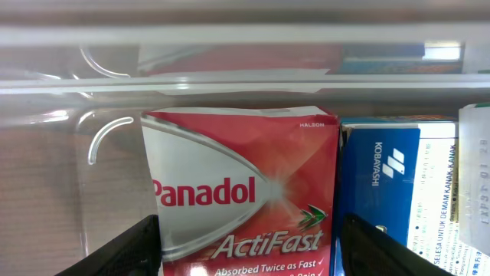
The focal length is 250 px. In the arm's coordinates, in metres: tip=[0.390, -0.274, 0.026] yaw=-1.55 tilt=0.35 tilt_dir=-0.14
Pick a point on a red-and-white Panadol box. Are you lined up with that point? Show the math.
Red-and-white Panadol box: at (242, 161)
Going straight down, the gripper lands at: (244, 226)
Error right in the picture ≈ -0.001 m
Error up in the picture ≈ 0.027 m
Picture right, in the arm's axes = (cos(yaw), sin(yaw)) = (cos(-1.55), sin(-1.55)) = (0.021, -1.000)
Picture up, in the arm's axes = (-sin(yaw), cos(yaw)) = (1.000, 0.021)
Move = error right * picture right + error up * picture up = -0.001 * (0.021, -1.000) + 0.027 * (1.000, 0.021) = (0.027, 0.002) m
Target = tip + move = (0.390, -0.274) + (0.027, 0.002) = (0.417, -0.272) m
Distance to move = sqrt(0.027^2 + 0.002^2) = 0.027 m
Lined up (within 0.02 m)? 0.027 >= 0.02, so no
